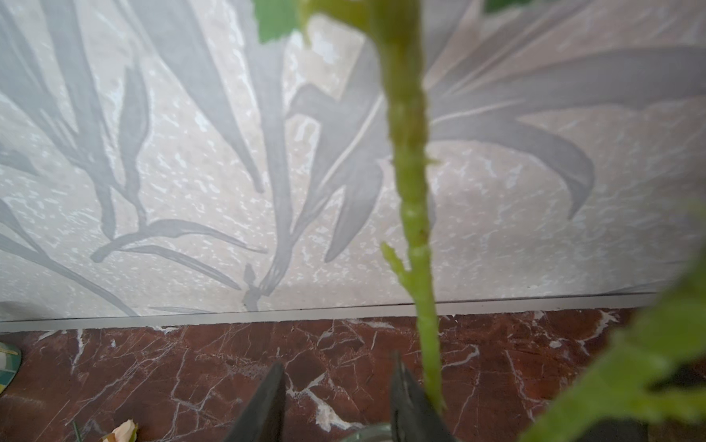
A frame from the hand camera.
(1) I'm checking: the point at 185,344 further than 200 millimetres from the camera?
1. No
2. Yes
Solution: 2
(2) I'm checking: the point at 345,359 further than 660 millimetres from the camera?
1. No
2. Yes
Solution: 1
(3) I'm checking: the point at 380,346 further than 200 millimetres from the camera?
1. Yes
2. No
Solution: 1
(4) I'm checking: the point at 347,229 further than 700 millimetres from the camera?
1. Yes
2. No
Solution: 2
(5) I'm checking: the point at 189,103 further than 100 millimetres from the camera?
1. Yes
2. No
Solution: 1
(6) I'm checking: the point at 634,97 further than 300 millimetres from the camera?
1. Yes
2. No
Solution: 2
